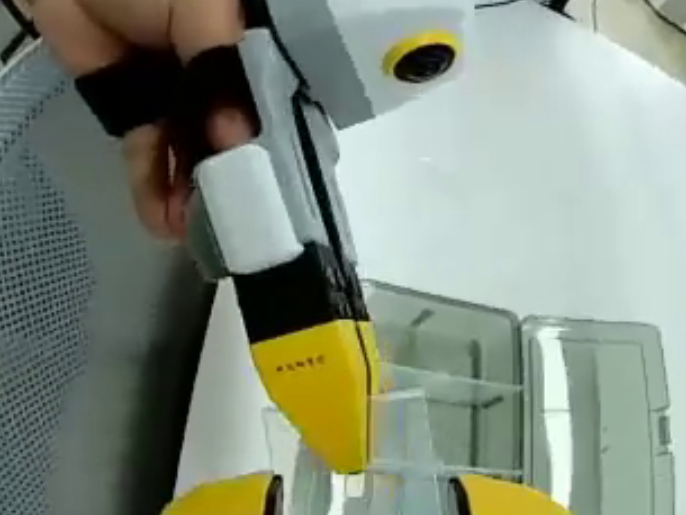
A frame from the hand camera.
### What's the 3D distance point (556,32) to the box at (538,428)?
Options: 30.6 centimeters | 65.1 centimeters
65.1 centimeters

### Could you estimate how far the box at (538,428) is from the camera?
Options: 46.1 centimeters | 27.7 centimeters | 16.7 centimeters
27.7 centimeters

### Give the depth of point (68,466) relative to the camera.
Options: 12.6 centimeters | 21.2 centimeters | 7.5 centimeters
21.2 centimeters

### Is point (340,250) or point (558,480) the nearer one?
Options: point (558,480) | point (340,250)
point (340,250)

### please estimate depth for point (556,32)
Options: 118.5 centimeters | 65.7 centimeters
65.7 centimeters

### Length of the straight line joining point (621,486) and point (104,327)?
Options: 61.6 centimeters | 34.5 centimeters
34.5 centimeters

